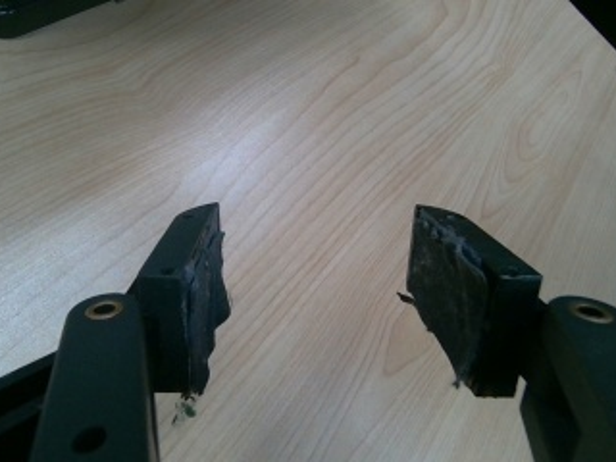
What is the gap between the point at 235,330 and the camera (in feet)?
0.565

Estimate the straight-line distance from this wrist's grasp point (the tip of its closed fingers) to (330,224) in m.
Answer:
0.103

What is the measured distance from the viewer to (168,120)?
19.4 cm

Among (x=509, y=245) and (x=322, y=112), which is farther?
(x=509, y=245)

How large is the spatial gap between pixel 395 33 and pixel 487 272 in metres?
0.273

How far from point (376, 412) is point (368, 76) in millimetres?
200

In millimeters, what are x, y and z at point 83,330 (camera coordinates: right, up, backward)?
(-35, -16, -63)

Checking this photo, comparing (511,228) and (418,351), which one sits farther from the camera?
(511,228)

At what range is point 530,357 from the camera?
77mm

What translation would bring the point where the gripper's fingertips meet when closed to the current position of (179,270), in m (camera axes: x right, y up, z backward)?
(-0.024, -0.005, 0.039)

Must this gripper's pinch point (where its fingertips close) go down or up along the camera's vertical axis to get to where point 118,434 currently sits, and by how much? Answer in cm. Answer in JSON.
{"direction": "down", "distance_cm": 2.1}

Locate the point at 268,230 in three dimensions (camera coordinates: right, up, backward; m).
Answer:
(-0.019, 0.000, -0.197)

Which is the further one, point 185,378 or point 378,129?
point 378,129

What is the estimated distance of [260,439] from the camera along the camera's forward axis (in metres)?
0.161

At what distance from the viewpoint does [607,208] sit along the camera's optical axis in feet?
1.117

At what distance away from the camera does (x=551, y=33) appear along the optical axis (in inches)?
16.47

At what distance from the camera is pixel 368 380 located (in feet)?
0.630

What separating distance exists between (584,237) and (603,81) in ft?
0.687

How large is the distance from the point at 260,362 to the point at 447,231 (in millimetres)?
109

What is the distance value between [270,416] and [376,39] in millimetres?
249

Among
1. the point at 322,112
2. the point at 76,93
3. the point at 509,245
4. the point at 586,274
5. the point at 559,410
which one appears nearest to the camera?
the point at 559,410

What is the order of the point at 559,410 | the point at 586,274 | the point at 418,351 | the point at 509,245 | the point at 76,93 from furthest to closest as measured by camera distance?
the point at 586,274 → the point at 509,245 → the point at 418,351 → the point at 76,93 → the point at 559,410

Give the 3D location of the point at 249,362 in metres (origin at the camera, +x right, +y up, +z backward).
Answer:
(-0.024, -0.054, -0.170)

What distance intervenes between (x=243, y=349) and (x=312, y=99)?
0.482 feet

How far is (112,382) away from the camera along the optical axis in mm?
54

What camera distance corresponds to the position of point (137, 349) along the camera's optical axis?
0.060 meters

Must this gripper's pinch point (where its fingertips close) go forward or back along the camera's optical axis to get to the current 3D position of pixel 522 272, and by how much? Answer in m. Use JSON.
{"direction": "back", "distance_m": 0.037}
